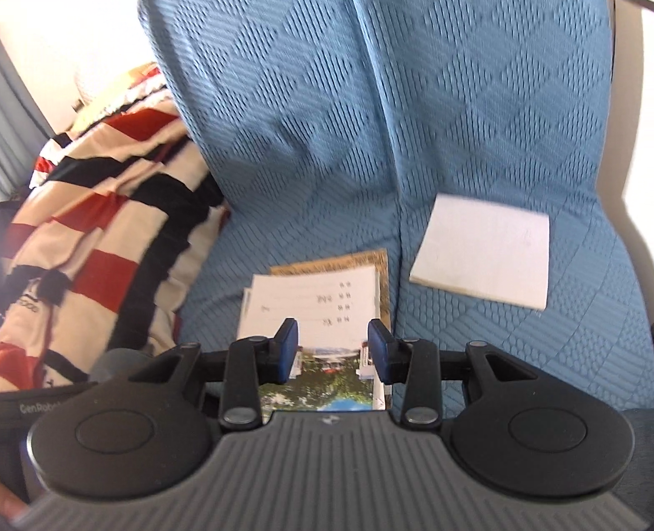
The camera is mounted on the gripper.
<question>Which is the more distant of point (328,474) and point (171,138)? Answer in a sentence.</question>
<answer>Point (171,138) is further away.</answer>
<question>Tell me the distance from the viewpoint to point (513,184). Tell me briefly.</question>
<answer>Somewhere near 38cm.</answer>
<question>Camera-to-point (313,94) range? Tell me briefly.</question>
<answer>Depth: 40cm.</answer>
<question>How far back from the lens is point (436,230)? Tell me briefly.</question>
<answer>42cm, roughly.</answer>
<question>Give the 3D distance separating point (313,94) and point (436,230). Tell me briefly.</question>
<answer>approx 26cm</answer>
<question>the depth at point (223,33)? Tell me briefly.</question>
<answer>Roughly 34cm.</answer>
